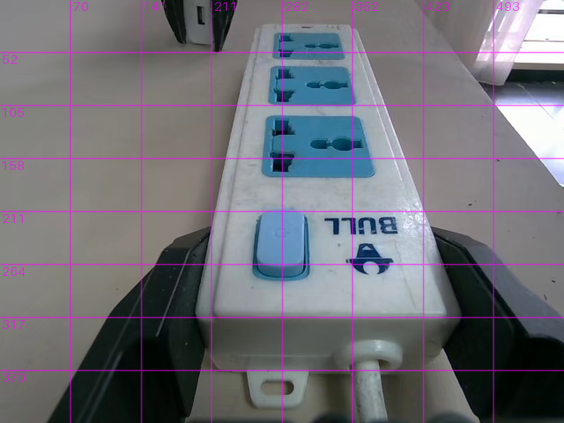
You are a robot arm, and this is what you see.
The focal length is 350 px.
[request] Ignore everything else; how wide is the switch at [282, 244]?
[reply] roughly 1.1 cm
